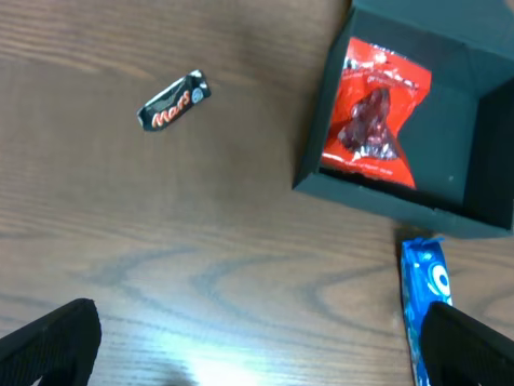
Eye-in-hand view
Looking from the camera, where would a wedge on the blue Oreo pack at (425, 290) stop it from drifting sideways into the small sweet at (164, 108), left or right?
left
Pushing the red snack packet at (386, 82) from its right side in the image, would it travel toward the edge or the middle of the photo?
the middle
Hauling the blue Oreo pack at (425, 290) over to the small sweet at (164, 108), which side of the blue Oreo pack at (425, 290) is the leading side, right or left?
left
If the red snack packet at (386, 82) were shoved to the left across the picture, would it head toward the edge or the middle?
the middle
